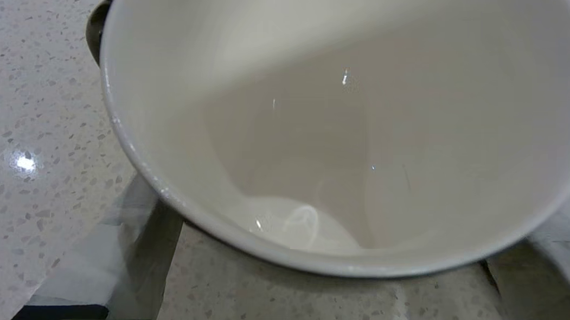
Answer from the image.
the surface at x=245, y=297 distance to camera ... 0.142 meters
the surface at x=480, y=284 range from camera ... 0.141 meters
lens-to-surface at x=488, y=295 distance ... 0.139 meters
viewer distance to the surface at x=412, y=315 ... 0.137 meters
